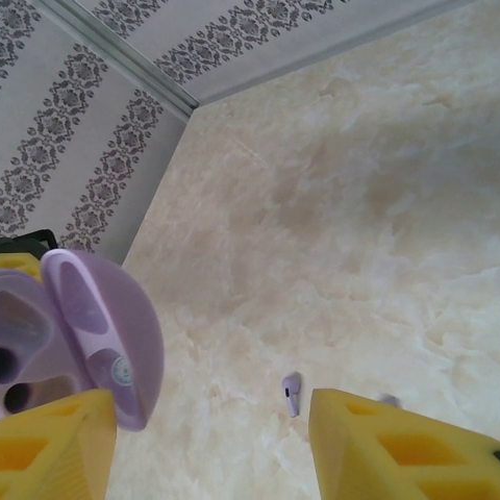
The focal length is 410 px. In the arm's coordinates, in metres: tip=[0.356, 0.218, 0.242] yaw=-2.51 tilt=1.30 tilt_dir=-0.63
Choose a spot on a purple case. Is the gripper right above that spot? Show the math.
Purple case: at (49, 333)
Where the gripper would land: right of the picture
Gap right in the picture ≈ -0.026 m
Gap up in the picture ≈ 0.017 m
Picture right, in the arm's axes = (cos(yaw), sin(yaw)) = (cos(-2.51), sin(-2.51)) = (-0.807, -0.590)
Picture up, in the arm's axes = (-sin(yaw), cos(yaw)) = (0.590, -0.807)
Move = gap right × picture right + gap up × picture up = -0.026 × (-0.807, -0.590) + 0.017 × (0.590, -0.807) = (0.031, 0.002) m
New position = tip + move = (0.356, 0.218) + (0.031, 0.002) = (0.387, 0.220) m
Length of the move = √(0.031² + 0.002²) = 0.031 m
Lined up (within 0.02 m)? 0.031 ≥ 0.02, so no
